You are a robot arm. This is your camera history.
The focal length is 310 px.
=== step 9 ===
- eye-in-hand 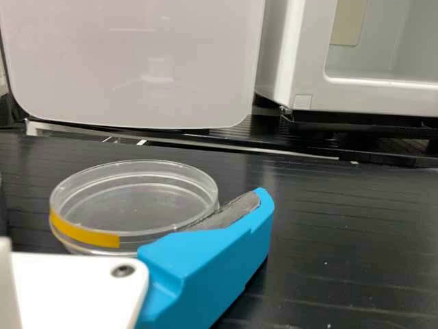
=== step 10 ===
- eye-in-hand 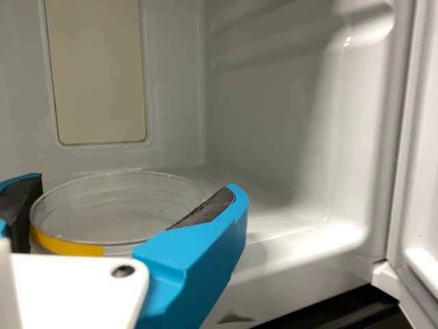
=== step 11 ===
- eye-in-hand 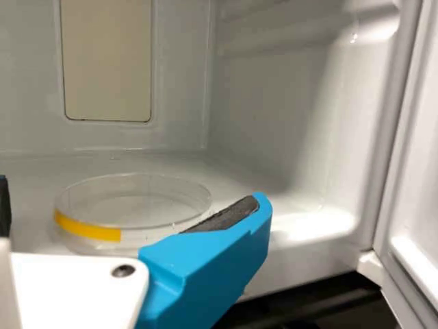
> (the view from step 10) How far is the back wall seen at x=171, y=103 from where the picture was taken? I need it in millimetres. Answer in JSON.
{"result_mm": 423}
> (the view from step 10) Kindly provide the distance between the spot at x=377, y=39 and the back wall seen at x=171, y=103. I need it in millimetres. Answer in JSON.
{"result_mm": 281}
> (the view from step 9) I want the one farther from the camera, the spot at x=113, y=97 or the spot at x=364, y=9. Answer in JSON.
{"result": "spot at x=364, y=9"}
